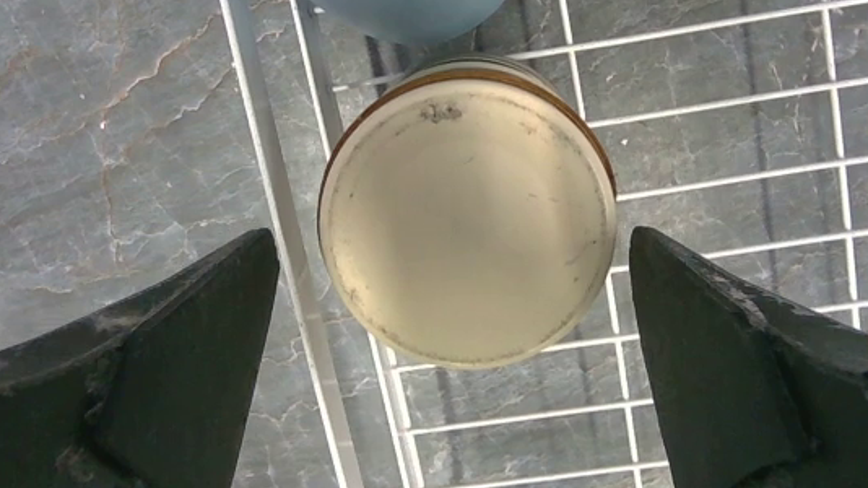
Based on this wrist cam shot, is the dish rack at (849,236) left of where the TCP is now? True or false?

false

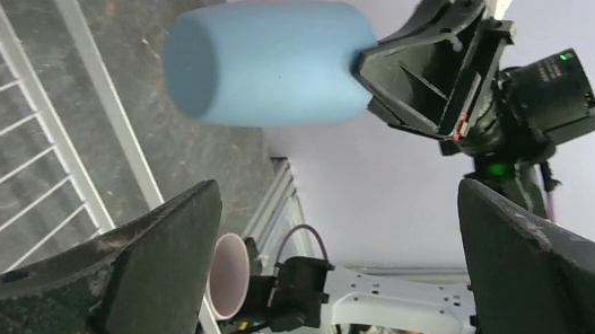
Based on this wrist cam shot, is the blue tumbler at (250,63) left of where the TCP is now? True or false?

true

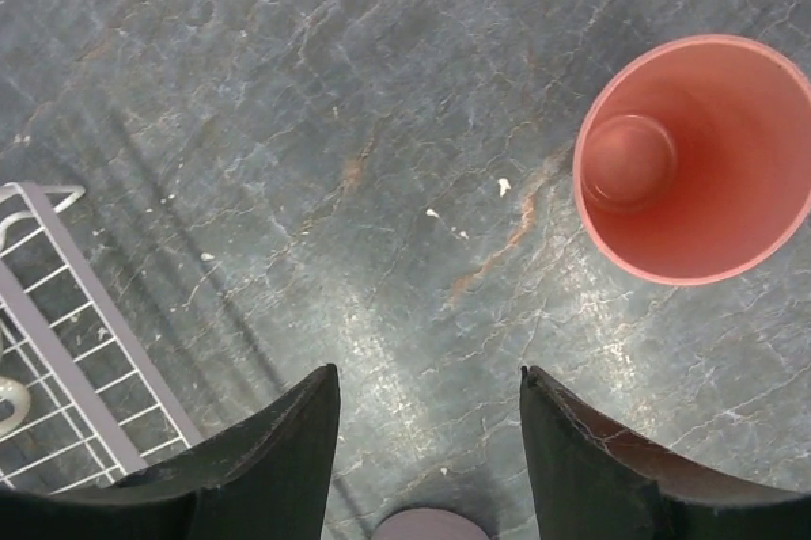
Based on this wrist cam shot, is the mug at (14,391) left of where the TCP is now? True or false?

true

